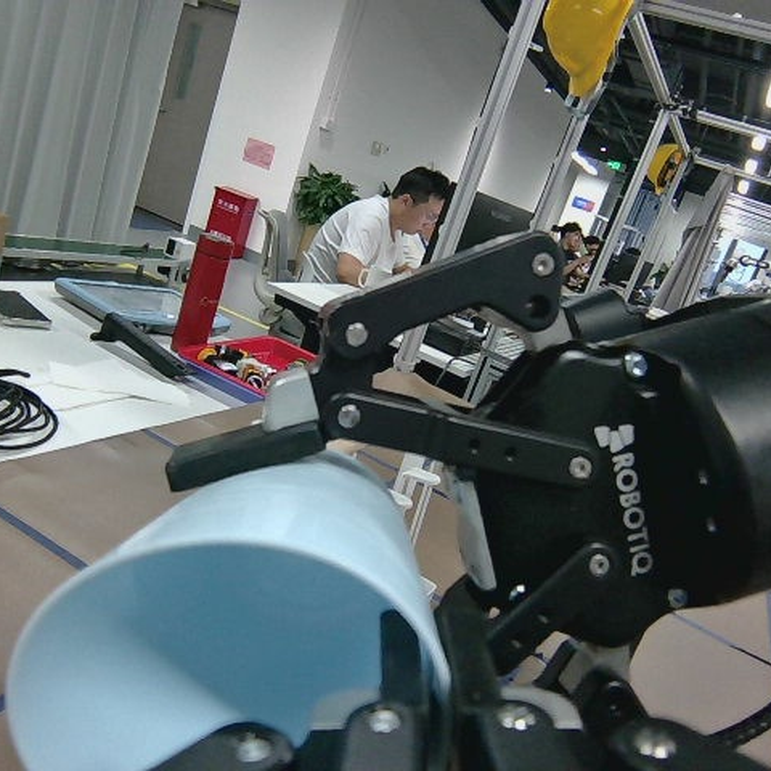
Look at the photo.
Compared with the jaws, is the cup at x=236, y=611 on the left or the right?
Answer:
left
Quick check: fingertips to the cup at x=236, y=611, along the approach axis, how far in cm?
Answer:
2.5
